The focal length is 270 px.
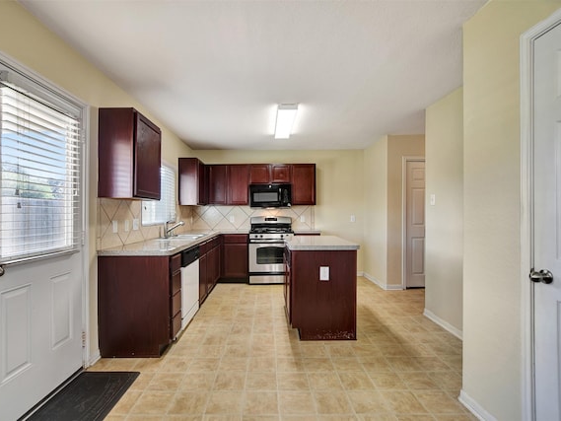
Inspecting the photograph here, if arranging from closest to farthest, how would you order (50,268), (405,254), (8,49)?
(8,49)
(50,268)
(405,254)

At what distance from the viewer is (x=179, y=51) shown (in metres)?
1.94

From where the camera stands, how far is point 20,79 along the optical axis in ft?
4.83

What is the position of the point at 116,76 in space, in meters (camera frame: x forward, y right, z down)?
(2.29, -1.45, -1.19)

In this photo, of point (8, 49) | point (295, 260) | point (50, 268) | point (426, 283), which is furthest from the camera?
point (426, 283)

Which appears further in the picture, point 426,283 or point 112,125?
point 426,283

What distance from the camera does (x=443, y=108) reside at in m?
2.90

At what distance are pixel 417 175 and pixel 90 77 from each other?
14.4ft

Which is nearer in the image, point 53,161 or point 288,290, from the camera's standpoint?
point 53,161

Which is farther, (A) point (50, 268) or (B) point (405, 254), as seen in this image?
(B) point (405, 254)

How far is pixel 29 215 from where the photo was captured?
1.56m

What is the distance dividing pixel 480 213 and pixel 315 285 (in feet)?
4.85

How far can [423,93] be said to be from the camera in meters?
2.75

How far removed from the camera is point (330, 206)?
5283 millimetres

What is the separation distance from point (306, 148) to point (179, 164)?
7.63ft

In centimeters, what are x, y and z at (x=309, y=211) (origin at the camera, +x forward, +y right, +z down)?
(526, 55, 2)

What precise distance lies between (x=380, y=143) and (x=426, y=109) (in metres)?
1.36

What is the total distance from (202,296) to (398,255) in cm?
306

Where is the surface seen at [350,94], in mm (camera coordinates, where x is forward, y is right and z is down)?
(2747, 709, -1189)

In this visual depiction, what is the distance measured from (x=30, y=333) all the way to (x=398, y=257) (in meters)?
4.39

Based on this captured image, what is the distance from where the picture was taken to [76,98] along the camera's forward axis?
192 centimetres

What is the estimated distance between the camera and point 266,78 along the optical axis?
7.76ft

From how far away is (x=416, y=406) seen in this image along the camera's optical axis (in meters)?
1.73
